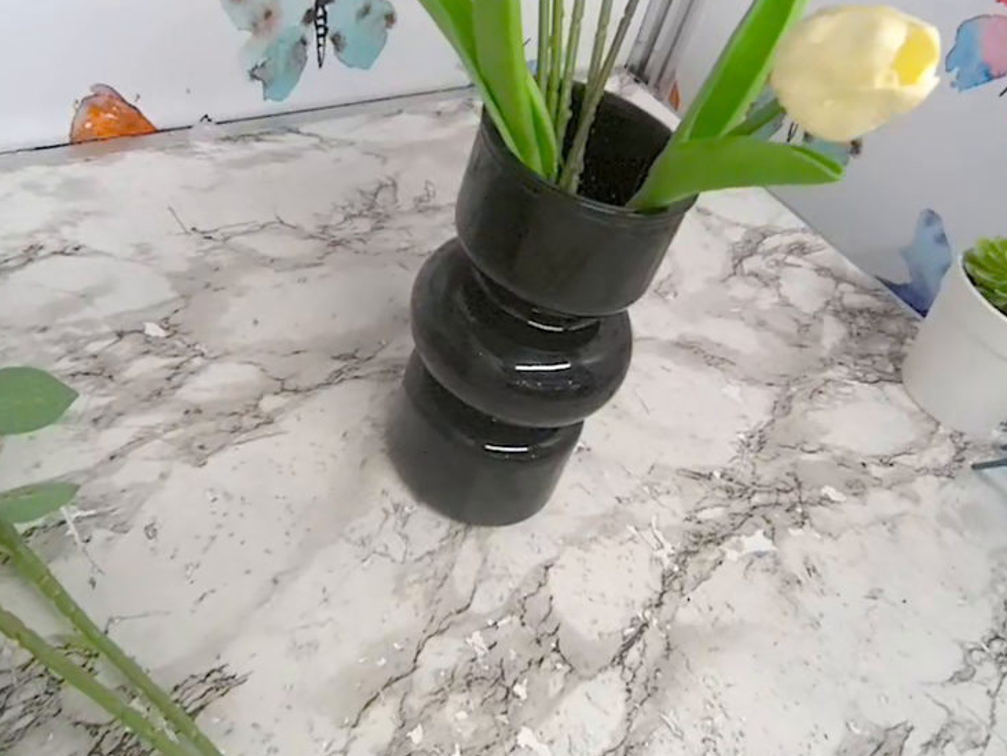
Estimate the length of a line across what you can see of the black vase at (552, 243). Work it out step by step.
Real size: about 19.5 cm
Edges: (447, 515), (611, 93)
Size in the image = sqrt((611 - 447)^2 + (515 - 93)^2) = 453 px
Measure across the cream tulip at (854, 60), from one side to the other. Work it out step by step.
Real size: about 3.1 cm
Edges: (829, 10), (885, 122)
Size in the image = sqrt((885 - 829)^2 + (122 - 10)^2) = 125 px
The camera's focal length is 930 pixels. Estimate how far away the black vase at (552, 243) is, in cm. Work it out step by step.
Depth = focal length * real size / size in the image = 930 * 19.5 / 453 = 40.0 cm
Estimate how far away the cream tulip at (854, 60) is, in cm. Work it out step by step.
Depth = focal length * real size / size in the image = 930 * 3.1 / 125 = 23.1 cm
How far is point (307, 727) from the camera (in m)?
0.358
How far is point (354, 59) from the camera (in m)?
0.694
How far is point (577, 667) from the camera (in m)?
0.410
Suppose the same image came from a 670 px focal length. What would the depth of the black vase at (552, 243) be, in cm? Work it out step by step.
Depth = focal length * real size / size in the image = 670 * 19.5 / 453 = 28.8 cm
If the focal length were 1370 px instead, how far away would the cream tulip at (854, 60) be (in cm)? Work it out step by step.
Depth = focal length * real size / size in the image = 1370 * 3.1 / 125 = 34.0 cm
